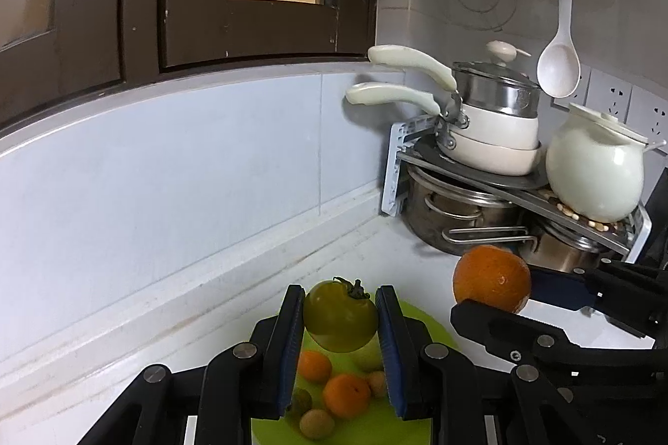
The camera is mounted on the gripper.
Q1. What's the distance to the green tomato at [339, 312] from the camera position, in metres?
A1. ~0.102 m

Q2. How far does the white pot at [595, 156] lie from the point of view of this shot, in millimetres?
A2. ~255 mm

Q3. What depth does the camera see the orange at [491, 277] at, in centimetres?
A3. ~12.0 cm

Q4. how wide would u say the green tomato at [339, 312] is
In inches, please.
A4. ~1.0 in

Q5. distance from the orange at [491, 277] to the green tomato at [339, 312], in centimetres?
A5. ~6.9 cm

